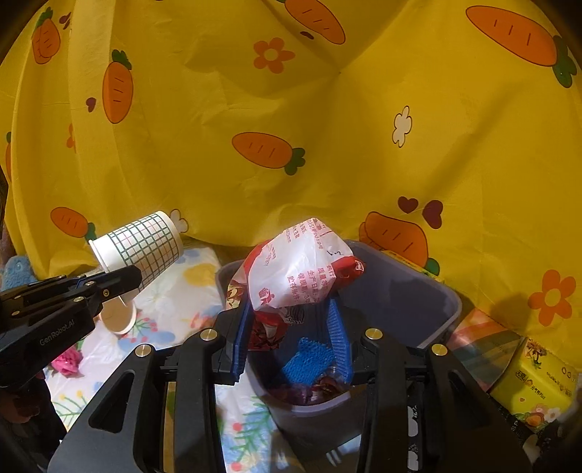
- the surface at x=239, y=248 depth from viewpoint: 20.9 inches.
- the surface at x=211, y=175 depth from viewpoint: 18.1 inches.
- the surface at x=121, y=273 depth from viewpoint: 5.0 inches.
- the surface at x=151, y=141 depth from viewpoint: 13.7 inches.
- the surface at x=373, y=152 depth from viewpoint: 15.0 inches.
